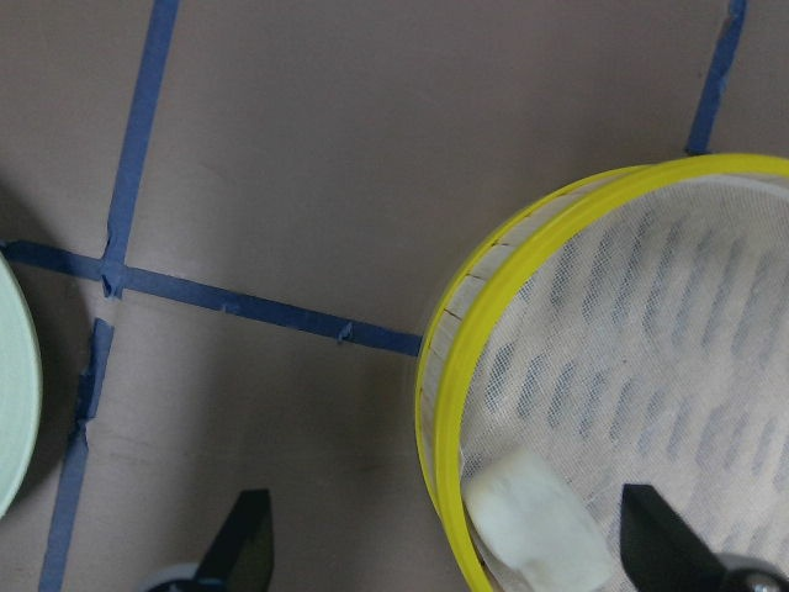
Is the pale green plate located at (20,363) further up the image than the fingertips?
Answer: Yes.
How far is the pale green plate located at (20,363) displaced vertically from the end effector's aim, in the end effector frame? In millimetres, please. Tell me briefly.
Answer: The pale green plate is 23 millimetres up.
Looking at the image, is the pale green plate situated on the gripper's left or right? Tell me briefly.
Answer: Should be left.
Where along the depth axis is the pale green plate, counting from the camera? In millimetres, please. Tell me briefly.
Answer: Close to 232 millimetres.
